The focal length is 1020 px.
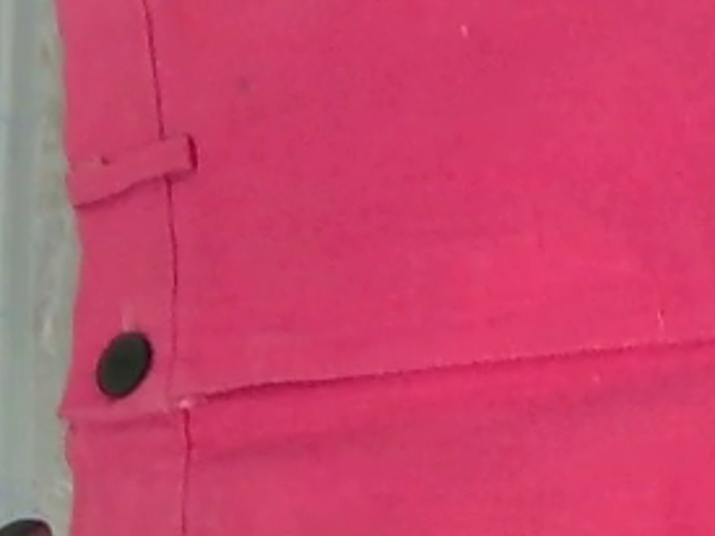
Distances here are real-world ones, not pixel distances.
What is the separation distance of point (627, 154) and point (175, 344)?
0.513 feet

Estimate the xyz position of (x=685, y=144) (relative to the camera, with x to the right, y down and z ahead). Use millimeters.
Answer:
(88, -33, 264)

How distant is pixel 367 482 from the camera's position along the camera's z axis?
11.74 inches

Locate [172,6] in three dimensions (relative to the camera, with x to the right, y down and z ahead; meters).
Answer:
(-0.061, -0.088, 0.354)

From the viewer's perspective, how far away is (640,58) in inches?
10.78

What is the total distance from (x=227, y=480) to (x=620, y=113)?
16.2cm

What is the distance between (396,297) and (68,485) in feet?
0.445

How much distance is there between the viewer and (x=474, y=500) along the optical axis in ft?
0.919

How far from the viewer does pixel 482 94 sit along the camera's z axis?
0.971ft

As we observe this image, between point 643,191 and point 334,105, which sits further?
point 334,105

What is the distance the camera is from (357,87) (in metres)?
0.315

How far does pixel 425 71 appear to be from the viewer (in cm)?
30.6

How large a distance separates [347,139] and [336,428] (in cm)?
8.6

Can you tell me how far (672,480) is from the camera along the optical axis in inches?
9.96

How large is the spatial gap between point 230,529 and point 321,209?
10.0cm

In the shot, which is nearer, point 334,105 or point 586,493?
point 586,493

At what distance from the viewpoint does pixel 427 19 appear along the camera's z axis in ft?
1.014

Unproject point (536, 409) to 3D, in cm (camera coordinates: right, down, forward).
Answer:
(4.9, 3.8, 27.5)

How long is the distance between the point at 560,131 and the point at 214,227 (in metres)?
0.115

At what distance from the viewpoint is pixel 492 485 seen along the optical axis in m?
0.278
